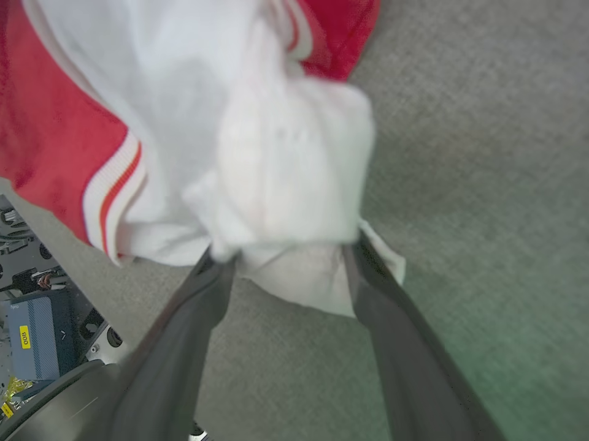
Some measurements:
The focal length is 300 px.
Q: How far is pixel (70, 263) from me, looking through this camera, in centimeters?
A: approximately 13.6 centimeters
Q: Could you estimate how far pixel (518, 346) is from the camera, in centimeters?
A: approximately 8.6 centimeters
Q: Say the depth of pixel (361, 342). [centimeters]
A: approximately 10.0 centimeters
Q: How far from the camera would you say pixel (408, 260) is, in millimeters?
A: approximately 88 millimeters
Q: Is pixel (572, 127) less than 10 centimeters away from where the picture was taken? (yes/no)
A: yes
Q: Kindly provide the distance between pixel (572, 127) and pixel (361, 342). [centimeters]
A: approximately 8.2 centimeters
